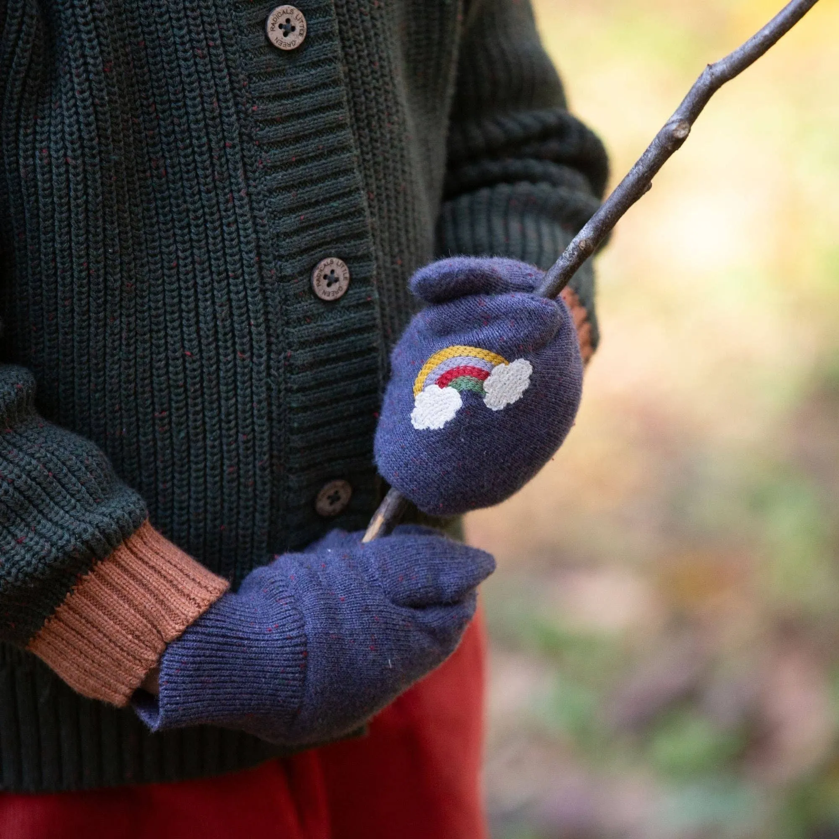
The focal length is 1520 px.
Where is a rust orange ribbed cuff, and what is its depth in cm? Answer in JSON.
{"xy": [125, 616], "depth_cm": 58.8}
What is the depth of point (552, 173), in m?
0.742
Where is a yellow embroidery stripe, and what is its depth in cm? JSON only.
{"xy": [453, 355], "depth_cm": 58.2}
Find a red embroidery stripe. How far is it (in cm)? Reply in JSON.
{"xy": [459, 372], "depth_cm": 57.9}
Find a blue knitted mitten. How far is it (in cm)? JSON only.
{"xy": [320, 637], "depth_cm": 59.2}
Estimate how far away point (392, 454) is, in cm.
60.1
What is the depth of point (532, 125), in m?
0.739
